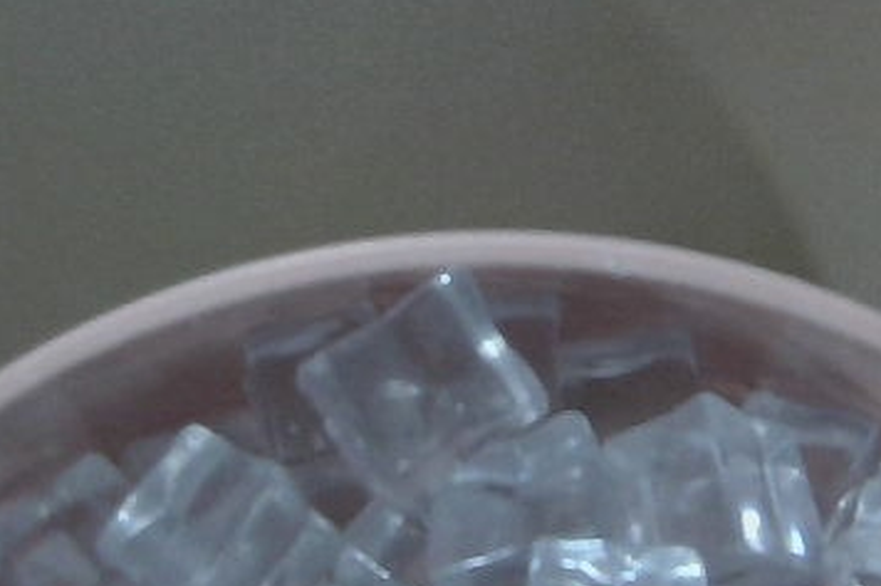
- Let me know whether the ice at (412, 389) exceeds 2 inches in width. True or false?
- False
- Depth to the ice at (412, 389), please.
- 6.2 inches
